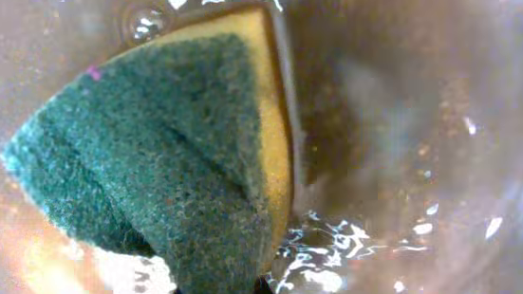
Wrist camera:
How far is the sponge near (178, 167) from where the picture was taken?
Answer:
3.1 inches
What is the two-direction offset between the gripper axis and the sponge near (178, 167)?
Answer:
0.4 inches to the left, then 1.4 inches up
